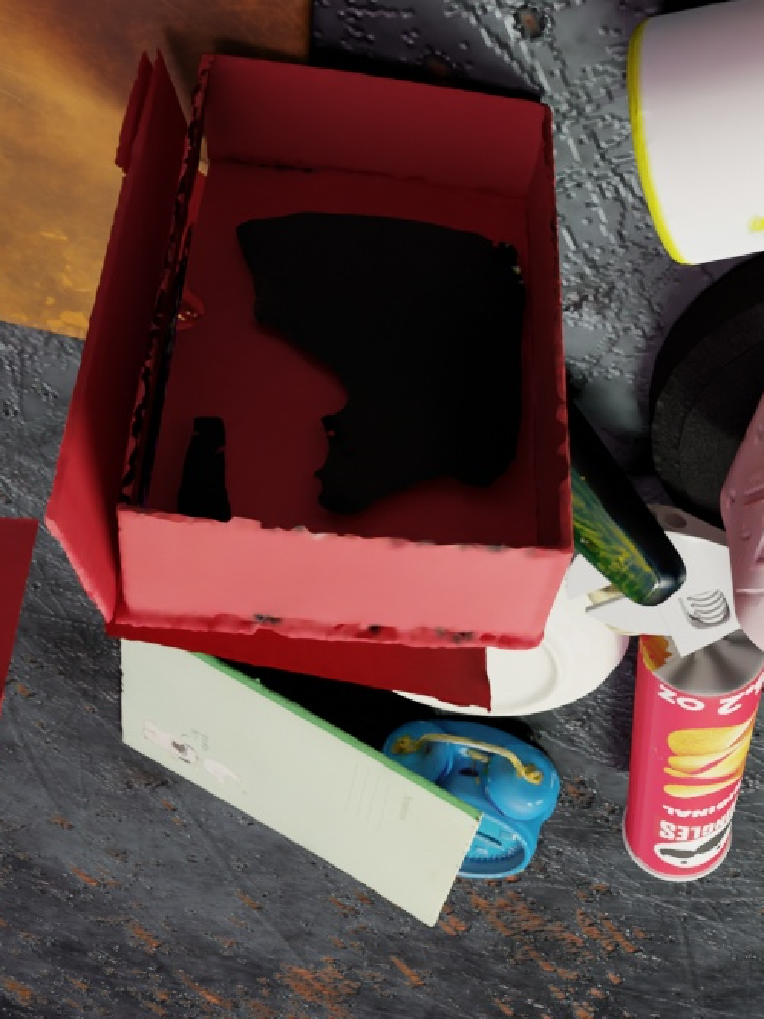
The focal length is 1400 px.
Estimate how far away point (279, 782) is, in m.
0.890
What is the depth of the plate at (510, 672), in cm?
78.4
